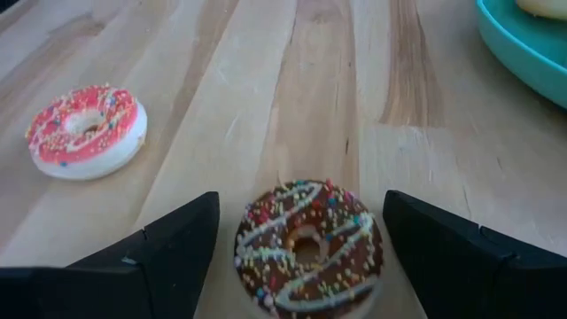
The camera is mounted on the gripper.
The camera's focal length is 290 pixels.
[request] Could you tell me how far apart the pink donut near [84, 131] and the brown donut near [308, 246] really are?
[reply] 4.5 in
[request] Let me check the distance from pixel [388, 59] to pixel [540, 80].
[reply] 2.8 in
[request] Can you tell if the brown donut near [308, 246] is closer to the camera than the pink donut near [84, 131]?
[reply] yep
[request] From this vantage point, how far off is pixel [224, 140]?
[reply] 5.4 in
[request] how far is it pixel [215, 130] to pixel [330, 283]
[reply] 3.5 in
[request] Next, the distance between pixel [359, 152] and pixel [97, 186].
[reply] 4.5 in
